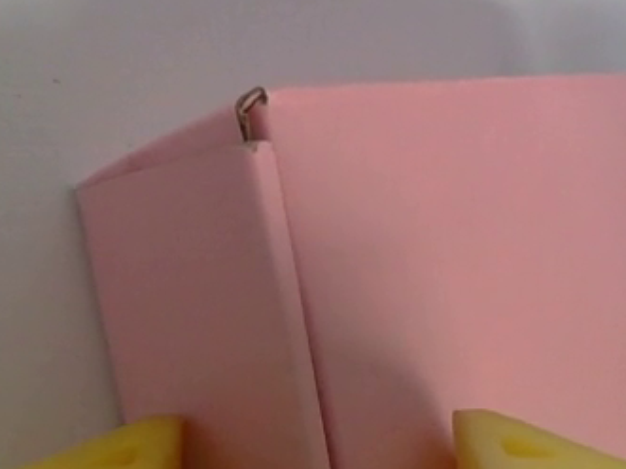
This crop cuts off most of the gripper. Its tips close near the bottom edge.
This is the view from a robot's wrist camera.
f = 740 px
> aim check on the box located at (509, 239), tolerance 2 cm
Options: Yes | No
No
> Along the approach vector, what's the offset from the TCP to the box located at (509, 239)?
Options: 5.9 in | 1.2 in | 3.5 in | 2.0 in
1.2 in
